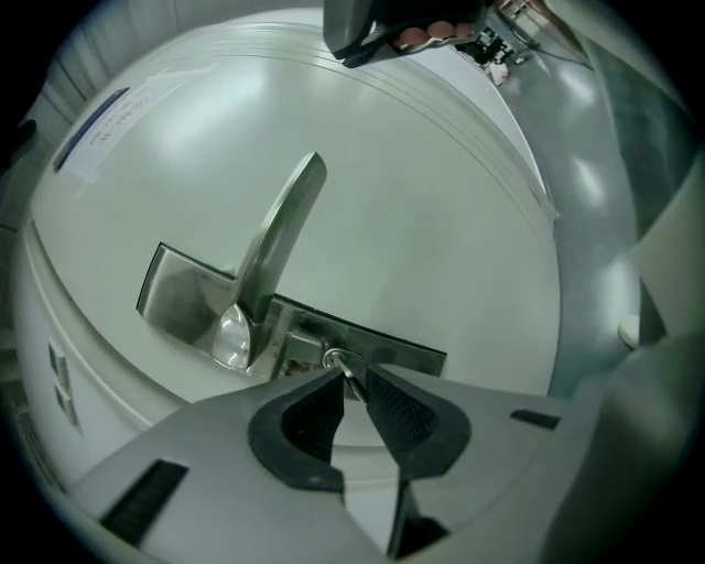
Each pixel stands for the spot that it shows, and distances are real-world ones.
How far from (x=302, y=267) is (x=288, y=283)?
2.0 cm

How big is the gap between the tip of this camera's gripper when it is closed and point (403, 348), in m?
0.073

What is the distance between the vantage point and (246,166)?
14.0 centimetres

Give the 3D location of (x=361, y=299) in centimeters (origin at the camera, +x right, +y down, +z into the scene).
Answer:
(0.7, 1.6, 16.4)

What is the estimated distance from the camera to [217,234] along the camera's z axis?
128mm

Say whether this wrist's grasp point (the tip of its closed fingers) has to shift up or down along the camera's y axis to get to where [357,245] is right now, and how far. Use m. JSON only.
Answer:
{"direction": "up", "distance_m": 0.092}

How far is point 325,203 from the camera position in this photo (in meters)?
0.163

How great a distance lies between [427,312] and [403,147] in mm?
247

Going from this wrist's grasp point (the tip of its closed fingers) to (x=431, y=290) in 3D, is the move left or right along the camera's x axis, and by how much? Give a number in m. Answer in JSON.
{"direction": "right", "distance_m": 0.085}

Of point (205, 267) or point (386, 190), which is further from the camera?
point (386, 190)

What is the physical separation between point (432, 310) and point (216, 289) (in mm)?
225

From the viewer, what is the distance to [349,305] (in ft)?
0.524

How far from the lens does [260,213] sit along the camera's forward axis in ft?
0.465

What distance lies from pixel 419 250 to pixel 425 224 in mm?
41

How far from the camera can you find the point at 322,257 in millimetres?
156

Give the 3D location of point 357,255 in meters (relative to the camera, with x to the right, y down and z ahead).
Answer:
(0.002, -0.028, 0.167)

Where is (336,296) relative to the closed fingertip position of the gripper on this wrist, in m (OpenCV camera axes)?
(-0.026, -0.040, 0.047)

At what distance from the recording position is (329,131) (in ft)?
0.570

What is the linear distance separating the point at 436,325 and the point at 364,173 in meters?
0.208

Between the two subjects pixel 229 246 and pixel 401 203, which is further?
pixel 401 203

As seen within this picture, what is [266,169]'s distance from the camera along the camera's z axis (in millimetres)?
146

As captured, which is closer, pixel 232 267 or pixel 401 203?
pixel 232 267

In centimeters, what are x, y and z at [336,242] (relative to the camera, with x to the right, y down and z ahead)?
(-1.9, -4.0, 16.2)

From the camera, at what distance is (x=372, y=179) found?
183 millimetres

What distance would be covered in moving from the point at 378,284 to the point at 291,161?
0.169 m
